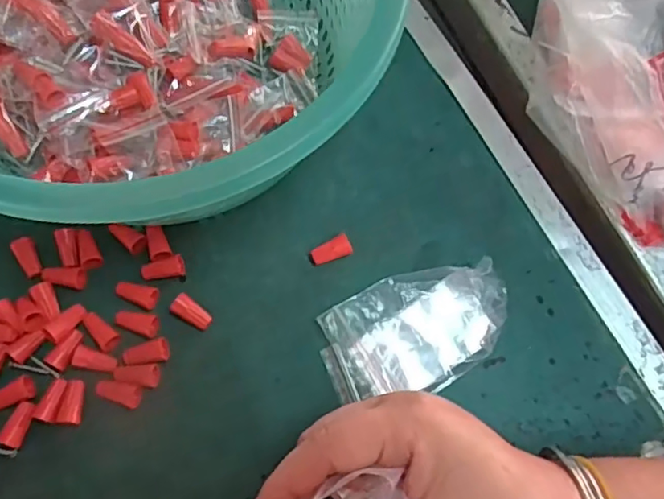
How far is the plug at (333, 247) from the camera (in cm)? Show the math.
Edges: (311, 261), (350, 242)
Physical span ≈ 2.5 cm
Apparent span = √((350 - 311)² + (261 - 242)²) = 43 px
Focal length ≈ 580 px
Distance = focal length · physical span / apparent span = 580 · 2.5 / 43 = 33.7 cm
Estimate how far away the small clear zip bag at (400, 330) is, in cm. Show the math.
Edges: (319, 353), (506, 315)
Physical span ≈ 10.5 cm
Apparent span = √((506 - 319)² + (353 - 315)²) = 191 px
Distance = focal length · physical span / apparent span = 580 · 10.5 / 191 = 31.9 cm
